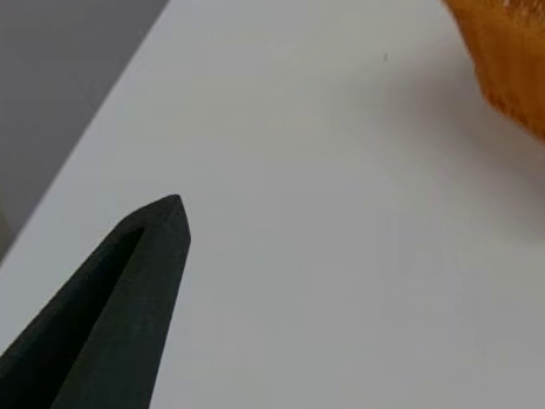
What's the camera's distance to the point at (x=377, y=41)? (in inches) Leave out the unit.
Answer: 21.5
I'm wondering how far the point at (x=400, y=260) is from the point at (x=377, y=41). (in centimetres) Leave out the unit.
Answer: 21.4
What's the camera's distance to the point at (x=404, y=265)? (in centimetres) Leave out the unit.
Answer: 38.6
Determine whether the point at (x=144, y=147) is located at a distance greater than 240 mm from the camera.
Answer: yep
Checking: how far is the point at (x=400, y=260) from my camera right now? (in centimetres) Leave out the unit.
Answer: 38.8
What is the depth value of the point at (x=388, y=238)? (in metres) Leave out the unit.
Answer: 0.401
